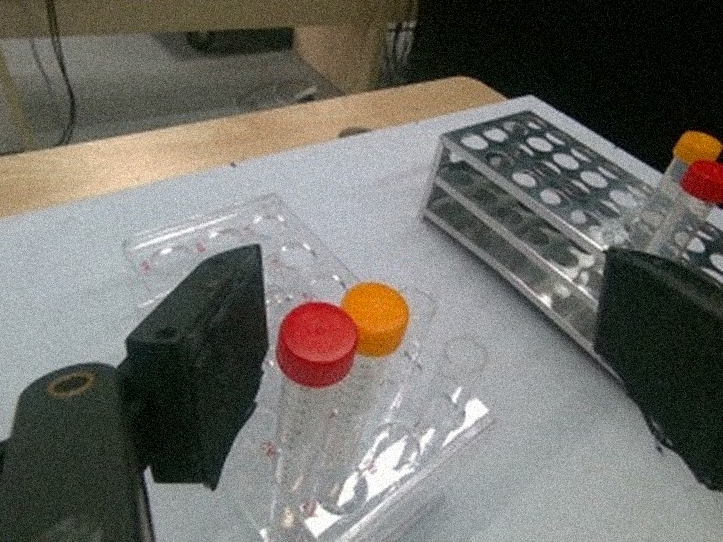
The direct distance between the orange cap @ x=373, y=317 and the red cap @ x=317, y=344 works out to 2 cm.
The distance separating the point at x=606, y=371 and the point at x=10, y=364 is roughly 33 cm.
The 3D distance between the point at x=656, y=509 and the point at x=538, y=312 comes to 13 cm.
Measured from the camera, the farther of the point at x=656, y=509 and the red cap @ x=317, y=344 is the point at x=656, y=509.
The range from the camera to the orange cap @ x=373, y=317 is 14 cm.
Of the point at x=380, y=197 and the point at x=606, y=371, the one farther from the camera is the point at x=380, y=197.
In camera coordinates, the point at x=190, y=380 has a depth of 7 cm.
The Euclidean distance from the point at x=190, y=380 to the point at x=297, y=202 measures 31 cm.
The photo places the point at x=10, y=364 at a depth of 24 cm.
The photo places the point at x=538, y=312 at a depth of 33 cm.
